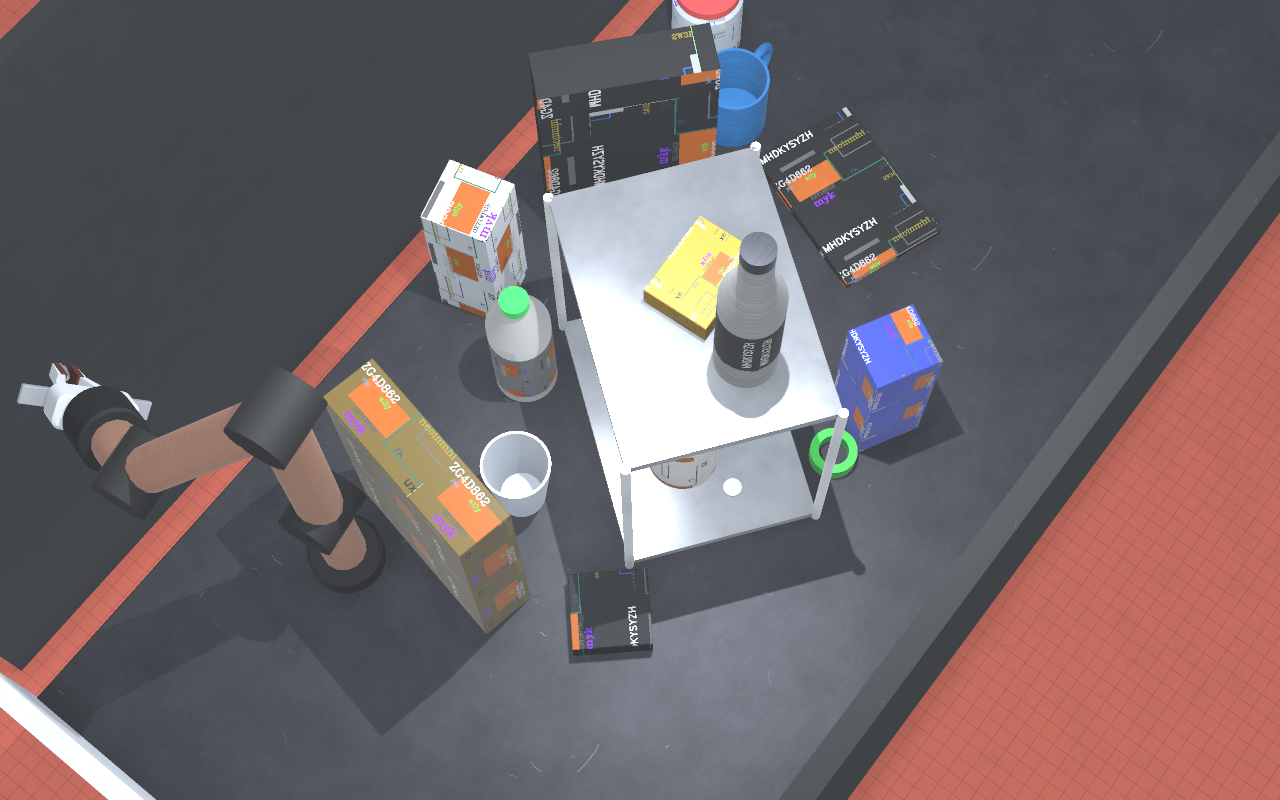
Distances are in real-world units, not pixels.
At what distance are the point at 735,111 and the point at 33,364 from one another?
35.13 inches

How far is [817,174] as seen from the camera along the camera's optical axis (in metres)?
2.111

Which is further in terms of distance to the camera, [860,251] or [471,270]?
[860,251]

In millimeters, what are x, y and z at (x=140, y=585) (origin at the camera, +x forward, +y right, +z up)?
(1964, -520, -193)

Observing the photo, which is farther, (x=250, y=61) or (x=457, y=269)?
(x=250, y=61)

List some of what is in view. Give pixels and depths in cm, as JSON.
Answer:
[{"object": "box", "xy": [625, 106], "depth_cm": 187.6}]

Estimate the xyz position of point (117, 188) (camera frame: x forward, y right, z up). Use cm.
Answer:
(216.8, -60.0, 24.3)

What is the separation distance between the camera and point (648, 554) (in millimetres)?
1960

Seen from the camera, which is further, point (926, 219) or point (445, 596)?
point (926, 219)

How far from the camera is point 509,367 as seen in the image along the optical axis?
6.369 feet

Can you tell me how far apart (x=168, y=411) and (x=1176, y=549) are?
1481mm

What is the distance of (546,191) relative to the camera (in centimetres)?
204.8

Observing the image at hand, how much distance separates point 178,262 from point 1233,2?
52.16 inches

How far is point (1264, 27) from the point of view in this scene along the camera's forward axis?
86.12 inches

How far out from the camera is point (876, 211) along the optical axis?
2.095 metres

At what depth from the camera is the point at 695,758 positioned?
1897 mm

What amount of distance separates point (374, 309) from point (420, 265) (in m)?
0.102

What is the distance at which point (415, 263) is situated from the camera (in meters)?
2.979
